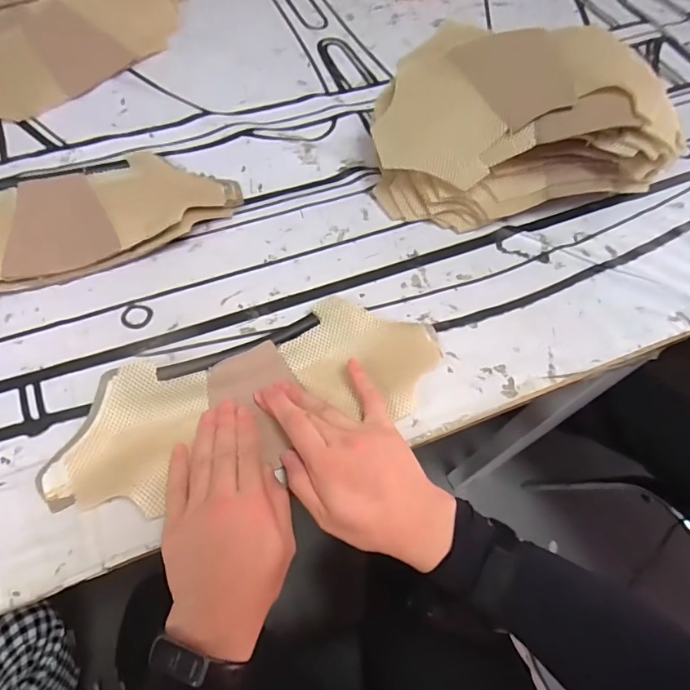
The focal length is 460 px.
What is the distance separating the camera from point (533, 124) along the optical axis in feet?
1.538

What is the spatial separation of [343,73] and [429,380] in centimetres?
47.2

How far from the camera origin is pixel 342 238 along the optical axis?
534mm

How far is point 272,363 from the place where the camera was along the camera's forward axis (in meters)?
0.437

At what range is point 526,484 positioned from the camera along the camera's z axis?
1098 mm

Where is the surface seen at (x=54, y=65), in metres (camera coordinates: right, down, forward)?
(-0.370, -0.354, 0.599)

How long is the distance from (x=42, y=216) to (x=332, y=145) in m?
0.340

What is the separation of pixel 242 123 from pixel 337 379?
1.226 feet

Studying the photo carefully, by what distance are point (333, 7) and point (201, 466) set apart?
0.721 meters

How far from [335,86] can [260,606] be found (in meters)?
0.635

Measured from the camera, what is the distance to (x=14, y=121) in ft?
1.883

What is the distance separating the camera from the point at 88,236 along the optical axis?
0.480m

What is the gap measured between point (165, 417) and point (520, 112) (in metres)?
0.447

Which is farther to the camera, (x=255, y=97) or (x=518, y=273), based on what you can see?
(x=255, y=97)

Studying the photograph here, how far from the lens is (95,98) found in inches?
23.71

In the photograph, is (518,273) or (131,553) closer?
(131,553)

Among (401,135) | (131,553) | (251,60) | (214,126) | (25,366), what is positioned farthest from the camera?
(251,60)

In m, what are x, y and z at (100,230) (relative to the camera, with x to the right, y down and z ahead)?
(-0.255, -0.118, 0.483)

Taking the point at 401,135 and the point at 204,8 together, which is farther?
the point at 204,8

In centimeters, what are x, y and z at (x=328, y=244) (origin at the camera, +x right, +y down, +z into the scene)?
(-1.9, -11.2, 53.1)

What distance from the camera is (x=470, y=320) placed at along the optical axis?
19.52 inches

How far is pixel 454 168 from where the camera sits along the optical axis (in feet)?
1.624

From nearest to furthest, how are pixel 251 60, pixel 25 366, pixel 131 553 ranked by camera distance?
pixel 131 553
pixel 25 366
pixel 251 60
